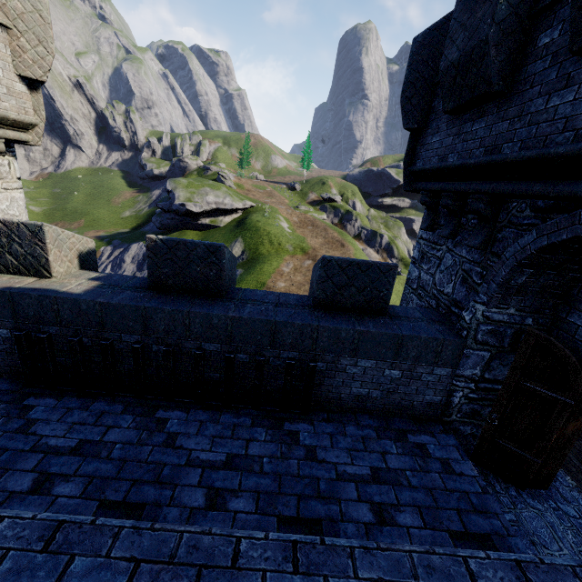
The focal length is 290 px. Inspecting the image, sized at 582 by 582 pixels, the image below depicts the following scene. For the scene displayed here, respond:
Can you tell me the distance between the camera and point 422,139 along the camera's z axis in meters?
6.60

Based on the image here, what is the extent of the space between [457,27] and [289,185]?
67492 mm

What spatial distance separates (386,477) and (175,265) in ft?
15.4

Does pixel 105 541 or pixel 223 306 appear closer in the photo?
pixel 105 541

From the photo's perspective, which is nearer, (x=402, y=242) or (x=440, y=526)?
(x=440, y=526)

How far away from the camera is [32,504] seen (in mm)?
3332

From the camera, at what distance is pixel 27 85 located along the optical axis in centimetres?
652

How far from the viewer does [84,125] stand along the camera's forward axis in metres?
73.2

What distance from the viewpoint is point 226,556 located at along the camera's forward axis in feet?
7.34

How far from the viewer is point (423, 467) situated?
14.5ft

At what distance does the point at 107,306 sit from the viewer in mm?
4641

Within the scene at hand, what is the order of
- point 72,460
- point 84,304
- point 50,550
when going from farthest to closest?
1. point 84,304
2. point 72,460
3. point 50,550

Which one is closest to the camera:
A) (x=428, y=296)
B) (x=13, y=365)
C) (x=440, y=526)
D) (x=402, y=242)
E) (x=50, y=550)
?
(x=50, y=550)

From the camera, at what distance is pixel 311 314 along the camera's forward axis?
16.5 feet

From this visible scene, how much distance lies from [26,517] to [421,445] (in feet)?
16.4

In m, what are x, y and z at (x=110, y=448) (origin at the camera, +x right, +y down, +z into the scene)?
(-2.55, 2.23, 4.11)

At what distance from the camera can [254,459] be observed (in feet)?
13.8

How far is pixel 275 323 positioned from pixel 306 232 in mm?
41883

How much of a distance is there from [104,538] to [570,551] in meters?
5.76

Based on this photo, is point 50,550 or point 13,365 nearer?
point 50,550

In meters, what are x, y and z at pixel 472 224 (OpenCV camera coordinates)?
(3.25, -1.20, 5.21)

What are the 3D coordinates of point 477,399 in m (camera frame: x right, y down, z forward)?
(3.31, 1.92, 5.15)

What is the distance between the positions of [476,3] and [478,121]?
1489 mm
